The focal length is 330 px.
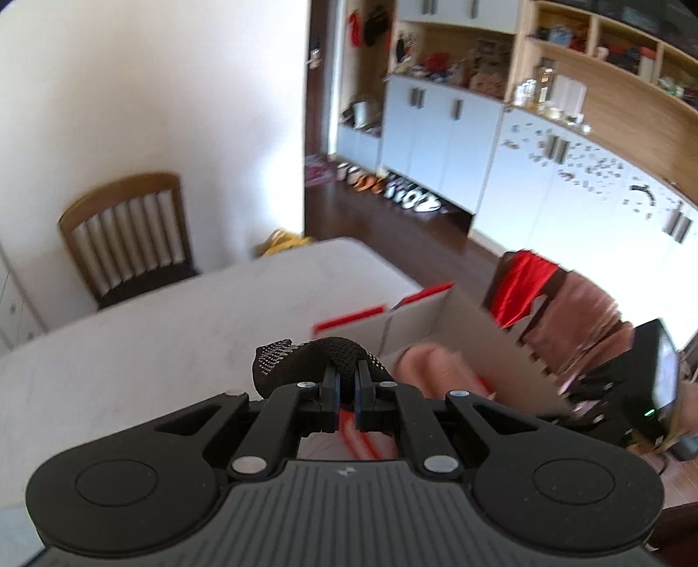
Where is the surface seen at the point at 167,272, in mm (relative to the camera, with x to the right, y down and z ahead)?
(-653, -61, 1053)

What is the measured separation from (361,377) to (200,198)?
1208 mm

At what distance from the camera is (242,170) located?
3.793 feet

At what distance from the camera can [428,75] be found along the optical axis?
202.8 cm

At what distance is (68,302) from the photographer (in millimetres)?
924

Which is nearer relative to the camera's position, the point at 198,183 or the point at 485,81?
the point at 198,183

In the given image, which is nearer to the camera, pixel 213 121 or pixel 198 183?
pixel 213 121

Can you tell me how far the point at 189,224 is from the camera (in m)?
1.144

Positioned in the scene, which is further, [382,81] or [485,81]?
[382,81]

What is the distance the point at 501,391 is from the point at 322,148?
10.153ft

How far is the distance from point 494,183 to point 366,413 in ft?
6.747

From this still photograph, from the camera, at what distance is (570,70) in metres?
1.265

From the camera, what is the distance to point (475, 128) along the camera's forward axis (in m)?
1.750

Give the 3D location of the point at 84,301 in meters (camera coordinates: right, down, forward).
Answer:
(-1.034, 0.046, 0.975)

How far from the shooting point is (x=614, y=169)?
115.3 centimetres

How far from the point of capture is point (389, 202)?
8.111ft

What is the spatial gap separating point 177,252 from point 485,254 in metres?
1.817
